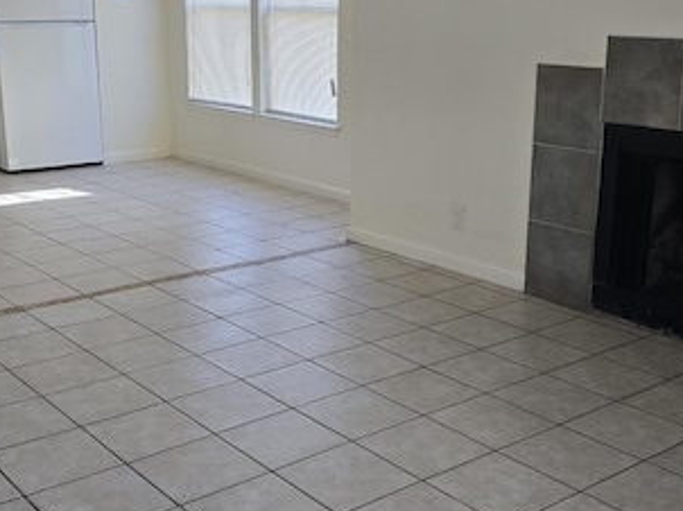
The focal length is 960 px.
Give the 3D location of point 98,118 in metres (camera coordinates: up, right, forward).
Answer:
(1.09, -1.93, 7.56)

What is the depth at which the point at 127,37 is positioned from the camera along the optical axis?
24.9 feet

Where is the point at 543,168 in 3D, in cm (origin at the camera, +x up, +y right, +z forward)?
(39, 90, 428)

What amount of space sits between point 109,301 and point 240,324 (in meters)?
0.70

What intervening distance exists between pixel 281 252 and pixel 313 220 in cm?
76

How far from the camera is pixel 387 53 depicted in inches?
193

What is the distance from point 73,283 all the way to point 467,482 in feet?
8.24

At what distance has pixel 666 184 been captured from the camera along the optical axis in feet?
12.8

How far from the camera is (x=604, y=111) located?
4.00 m

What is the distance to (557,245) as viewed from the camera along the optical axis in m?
4.29

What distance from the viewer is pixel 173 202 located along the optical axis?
249 inches

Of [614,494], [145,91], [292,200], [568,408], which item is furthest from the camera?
[145,91]

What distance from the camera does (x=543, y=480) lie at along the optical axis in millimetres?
2749

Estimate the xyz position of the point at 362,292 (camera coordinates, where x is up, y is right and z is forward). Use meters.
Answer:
(-0.17, 0.10, 4.45)

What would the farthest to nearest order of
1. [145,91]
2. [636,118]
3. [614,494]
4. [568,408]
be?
[145,91]
[636,118]
[568,408]
[614,494]

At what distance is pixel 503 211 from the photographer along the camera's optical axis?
450 cm

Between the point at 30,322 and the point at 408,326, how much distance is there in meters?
1.60

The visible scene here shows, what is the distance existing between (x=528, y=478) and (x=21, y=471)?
4.80 feet

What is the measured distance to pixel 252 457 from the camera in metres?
2.85

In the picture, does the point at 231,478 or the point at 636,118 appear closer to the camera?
the point at 231,478

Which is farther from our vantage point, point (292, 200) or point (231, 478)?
point (292, 200)

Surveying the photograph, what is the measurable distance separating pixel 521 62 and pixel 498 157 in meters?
0.45

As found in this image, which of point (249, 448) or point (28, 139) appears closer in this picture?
point (249, 448)
